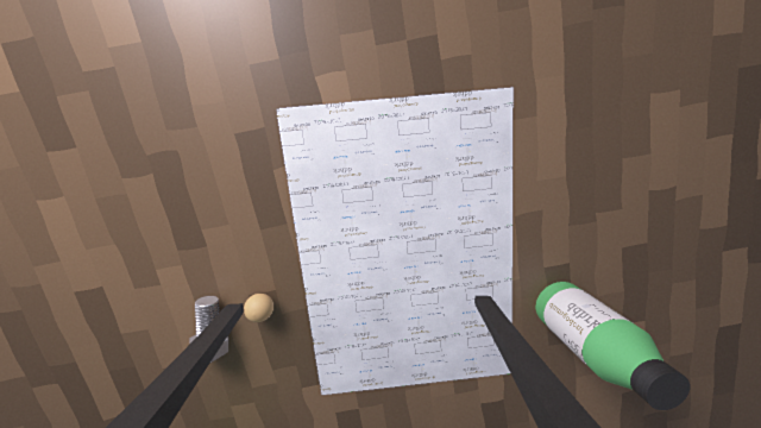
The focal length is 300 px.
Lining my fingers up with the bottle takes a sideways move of 186 millimetres to the right.
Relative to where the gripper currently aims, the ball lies 100 millimetres to the left and 83 millimetres down.
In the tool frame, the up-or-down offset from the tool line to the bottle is 81 millimetres down.
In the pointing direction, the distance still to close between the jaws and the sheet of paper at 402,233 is 151 millimetres.
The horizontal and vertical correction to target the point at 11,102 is 298 millimetres to the left and 96 millimetres up.
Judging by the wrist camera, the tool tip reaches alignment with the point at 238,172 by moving up.
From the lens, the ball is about 274 millimetres away.
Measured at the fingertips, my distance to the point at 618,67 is 309 millimetres.
